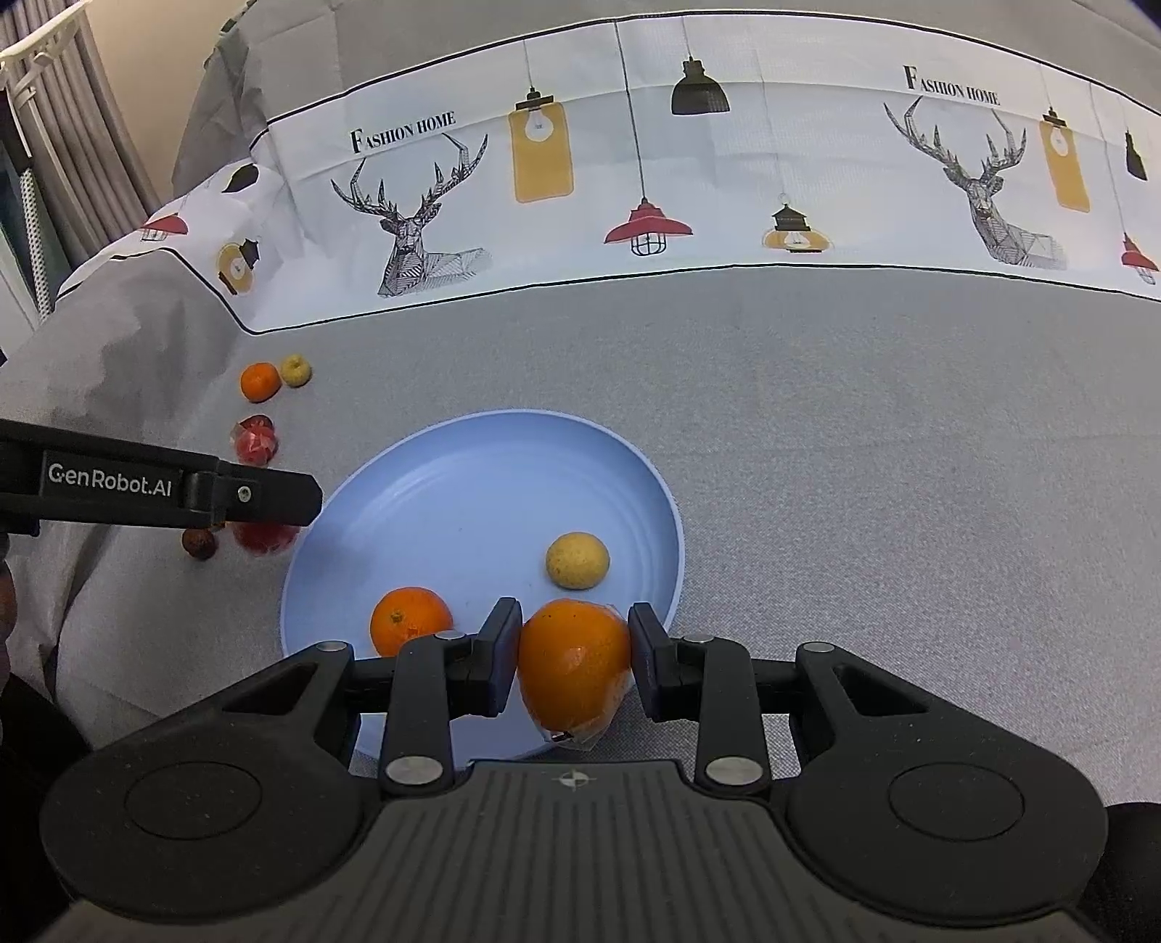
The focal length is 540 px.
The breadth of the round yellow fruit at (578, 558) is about 28 millimetres.
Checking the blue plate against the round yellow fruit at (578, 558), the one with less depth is the round yellow fruit.
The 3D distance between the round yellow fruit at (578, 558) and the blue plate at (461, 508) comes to 87 millimetres.
